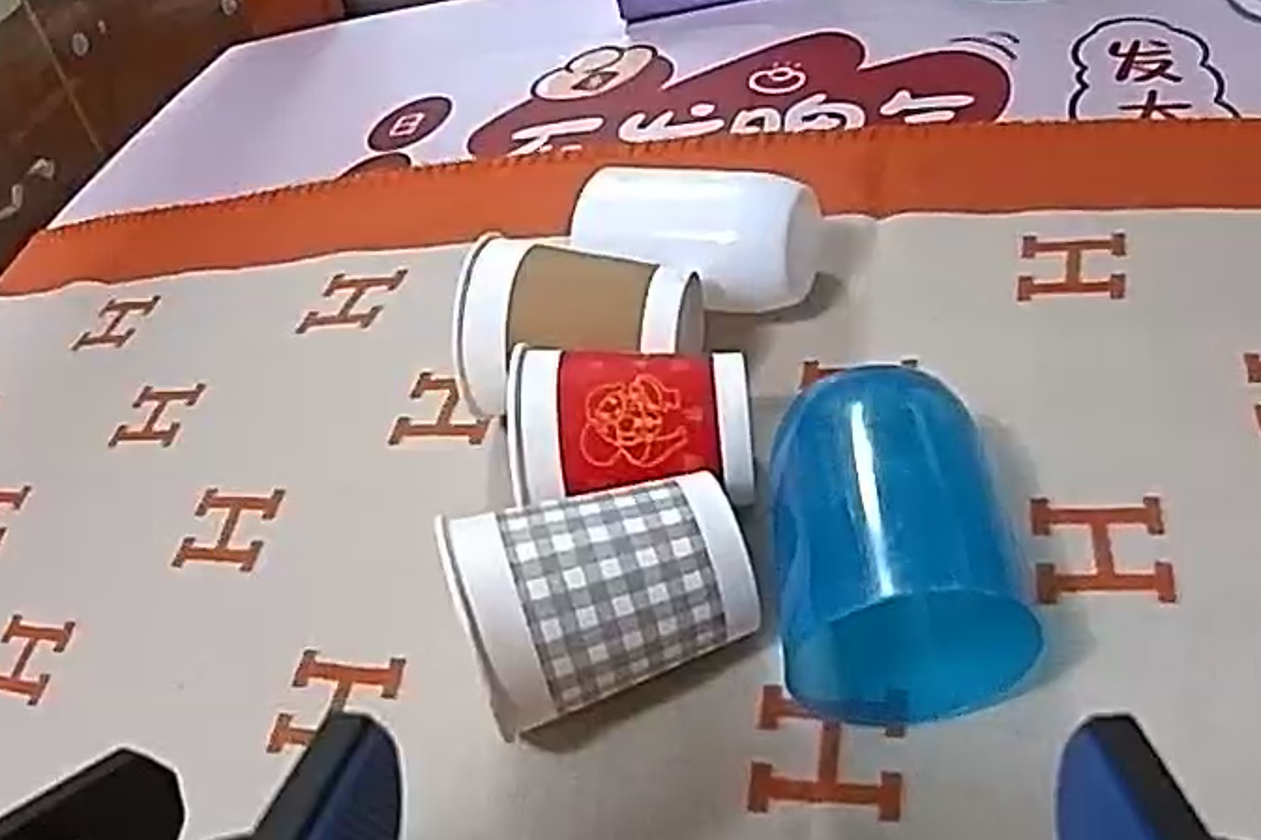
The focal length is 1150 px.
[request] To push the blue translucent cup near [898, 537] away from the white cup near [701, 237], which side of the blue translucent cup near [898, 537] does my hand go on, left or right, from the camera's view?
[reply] left
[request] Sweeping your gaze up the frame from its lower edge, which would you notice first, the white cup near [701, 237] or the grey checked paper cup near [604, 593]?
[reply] the grey checked paper cup
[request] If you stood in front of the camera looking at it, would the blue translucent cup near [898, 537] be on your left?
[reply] yes
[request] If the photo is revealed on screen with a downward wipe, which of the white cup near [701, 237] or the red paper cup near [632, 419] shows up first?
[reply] the white cup
